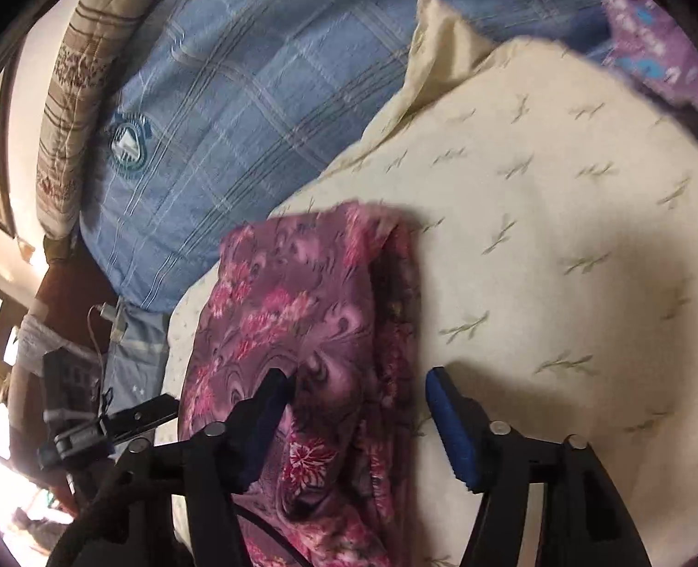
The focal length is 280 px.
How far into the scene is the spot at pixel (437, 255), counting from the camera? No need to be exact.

Maybe 0.16 metres.

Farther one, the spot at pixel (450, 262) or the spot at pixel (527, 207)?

Looks like the spot at pixel (450, 262).

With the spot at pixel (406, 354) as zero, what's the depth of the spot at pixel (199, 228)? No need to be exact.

Looks like 0.33 metres.

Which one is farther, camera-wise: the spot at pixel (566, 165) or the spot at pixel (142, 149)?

Looks like the spot at pixel (142, 149).

